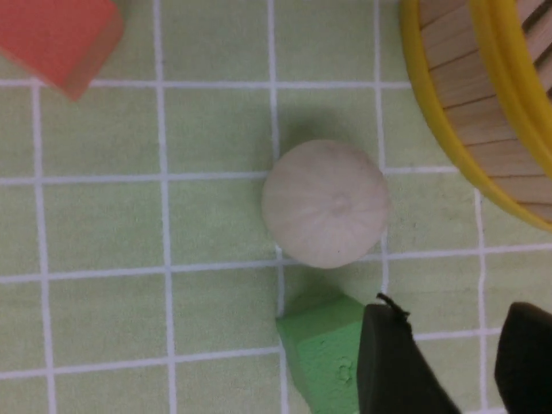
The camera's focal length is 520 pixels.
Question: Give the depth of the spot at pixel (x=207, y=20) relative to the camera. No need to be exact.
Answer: ~22 cm

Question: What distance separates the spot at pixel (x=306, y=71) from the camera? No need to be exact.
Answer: ~23 cm

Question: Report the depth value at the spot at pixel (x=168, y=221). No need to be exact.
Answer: ~21 cm

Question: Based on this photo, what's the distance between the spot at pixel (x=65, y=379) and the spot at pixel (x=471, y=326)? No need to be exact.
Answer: ~18 cm

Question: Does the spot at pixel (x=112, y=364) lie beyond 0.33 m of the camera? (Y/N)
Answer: N

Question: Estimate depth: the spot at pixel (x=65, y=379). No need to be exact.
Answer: ~20 cm

